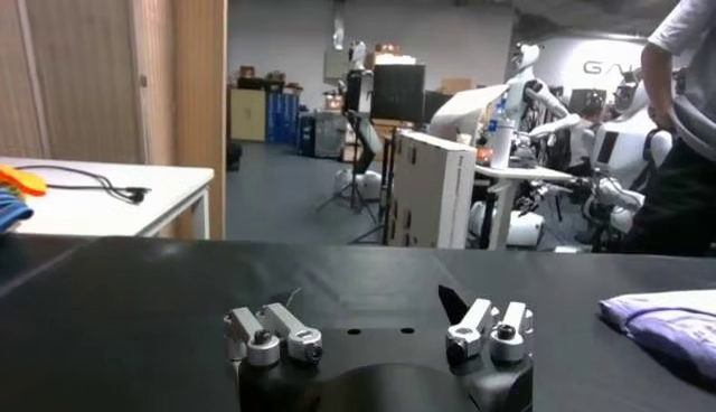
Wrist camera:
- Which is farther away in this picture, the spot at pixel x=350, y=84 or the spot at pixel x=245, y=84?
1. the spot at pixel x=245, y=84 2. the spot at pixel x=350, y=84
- 1
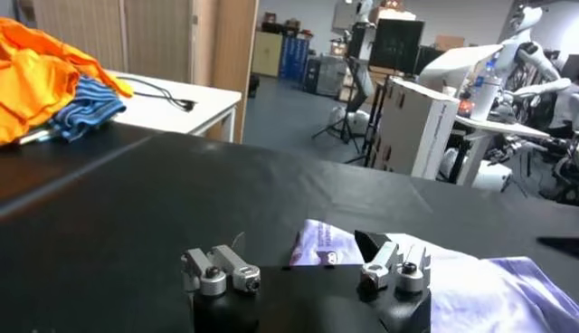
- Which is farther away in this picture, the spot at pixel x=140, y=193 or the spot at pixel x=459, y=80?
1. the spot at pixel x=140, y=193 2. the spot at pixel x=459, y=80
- 2
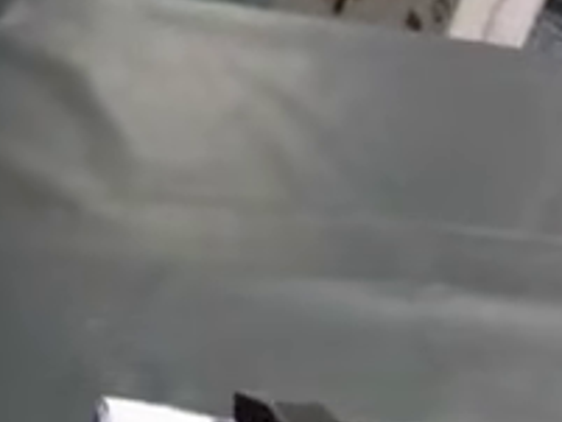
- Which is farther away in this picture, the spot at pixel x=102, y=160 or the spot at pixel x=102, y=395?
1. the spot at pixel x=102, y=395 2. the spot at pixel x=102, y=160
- 2
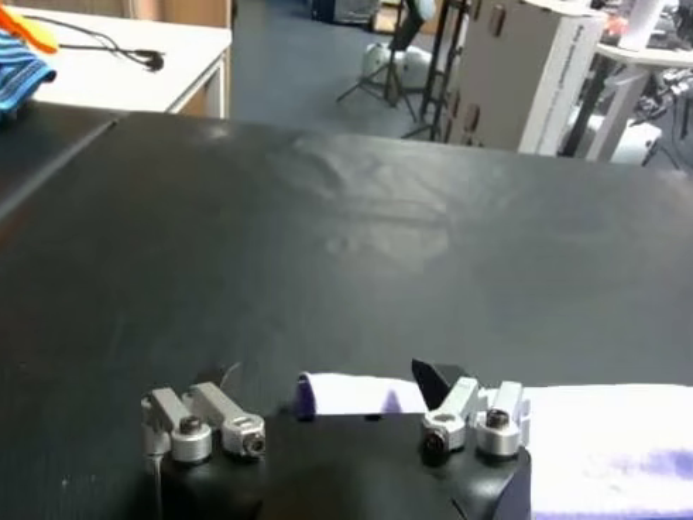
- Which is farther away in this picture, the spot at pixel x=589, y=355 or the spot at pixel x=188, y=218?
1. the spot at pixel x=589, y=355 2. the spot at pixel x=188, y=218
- 2
